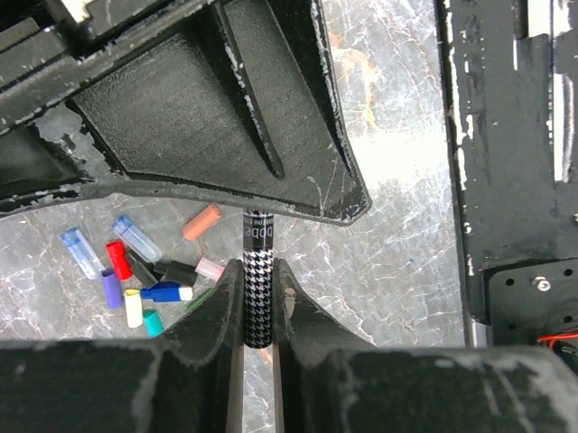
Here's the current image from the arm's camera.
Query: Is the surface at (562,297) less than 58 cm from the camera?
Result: yes
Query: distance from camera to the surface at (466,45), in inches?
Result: 10.0 in
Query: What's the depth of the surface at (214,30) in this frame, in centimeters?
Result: 8.2 cm
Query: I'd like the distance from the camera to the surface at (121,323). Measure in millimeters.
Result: 325 mm
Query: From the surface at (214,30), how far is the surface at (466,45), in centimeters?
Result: 22.6 cm
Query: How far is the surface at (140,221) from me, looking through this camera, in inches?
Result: 11.6 in
